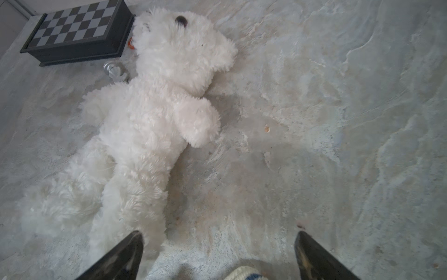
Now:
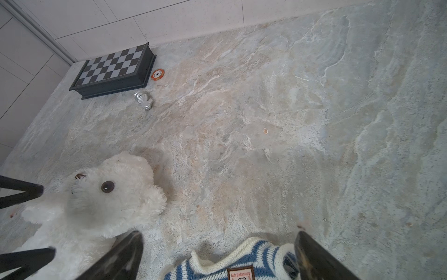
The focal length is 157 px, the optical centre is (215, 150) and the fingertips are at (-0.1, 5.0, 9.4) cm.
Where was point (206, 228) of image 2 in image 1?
[187, 247]
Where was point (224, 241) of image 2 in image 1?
[208, 266]
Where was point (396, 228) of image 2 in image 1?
[420, 269]
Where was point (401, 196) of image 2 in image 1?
[429, 229]
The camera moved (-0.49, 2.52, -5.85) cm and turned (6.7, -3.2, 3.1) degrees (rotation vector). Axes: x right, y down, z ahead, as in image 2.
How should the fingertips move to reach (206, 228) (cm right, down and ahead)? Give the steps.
Match in image 1: (187, 247)
Lens distortion: small
Corrected for the turn = (187, 247) rotated by (-6.7, 3.2, -3.1) degrees = (200, 275)
Disparity in y = 275 - 228 = 47 px
Pixels from centre = 275 - 150 = 125 px
Depth = (focal length * move down - pixels from centre * move ahead) / disparity = (157 * 2.52 - 125 * (-5.85)) / 47 = (395.64 - (-731.25)) / 47 = 1126.89 / 47 = 24.0 cm
Right of the camera ~ -1.3 cm
Down from the camera ~ 11.0 cm
Offset = (right, down, depth) - fingertips = (-1.3, 11.0, 24.0) - (-0.1, 5.0, 9.4) = (-1.2, 6.0, 14.6) cm
Between the fingers? no
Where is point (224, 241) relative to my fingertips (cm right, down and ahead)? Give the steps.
Match in image 1: (208, 266)
Lens distortion: small
Corrected for the turn = (208, 266) rotated by (-6.7, 3.2, -3.1) degrees = (224, 297)
Disparity in y = 297 - 241 = 56 px
Pixels from centre = 297 - 150 = 147 px
Depth = (focal length * move down - pixels from centre * move ahead) / disparity = (157 * 2.52 - 147 * (-5.85)) / 56 = (395.64 - (-859.95)) / 56 = 1255.59 / 56 = 22.4 cm
Right of the camera ~ 1.3 cm
Down from the camera ~ 12.0 cm
Offset = (right, down, depth) - fingertips = (1.3, 12.0, 22.4) - (-0.1, 5.0, 9.4) = (1.4, 7.0, 13.0) cm
Between the fingers? no
